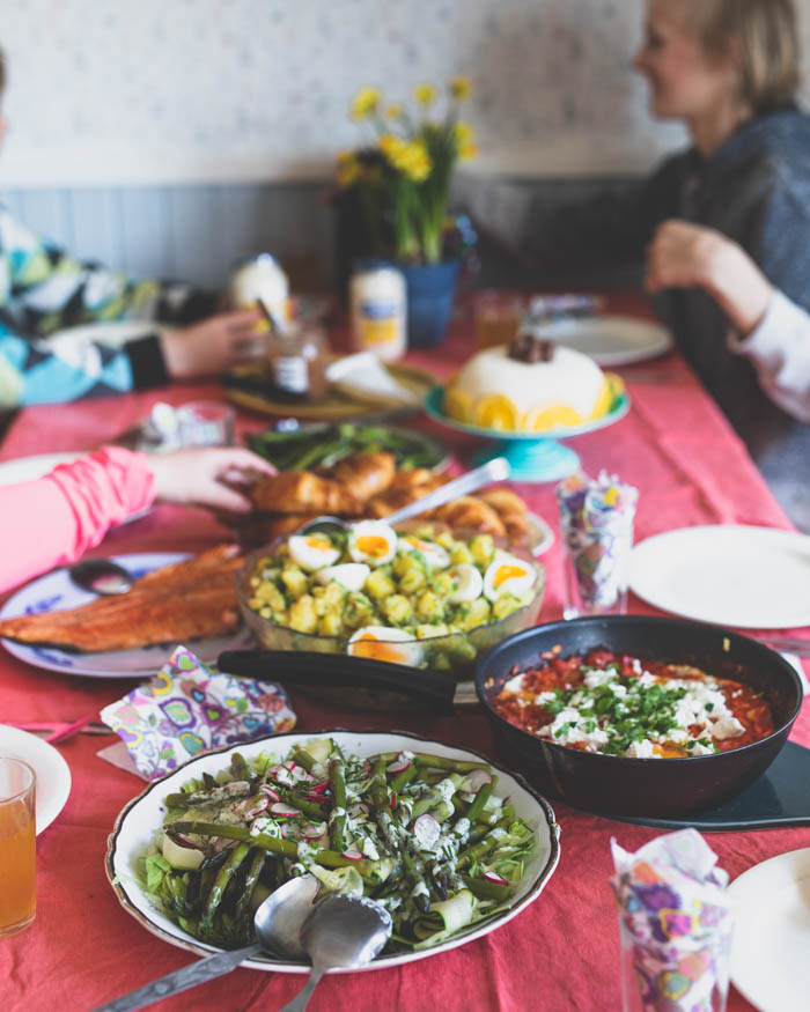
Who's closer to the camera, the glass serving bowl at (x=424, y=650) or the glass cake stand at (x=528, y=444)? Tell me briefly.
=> The nearer one is the glass serving bowl.
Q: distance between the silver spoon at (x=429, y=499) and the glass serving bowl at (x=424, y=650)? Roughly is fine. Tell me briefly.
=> That's roughly 1 foot.
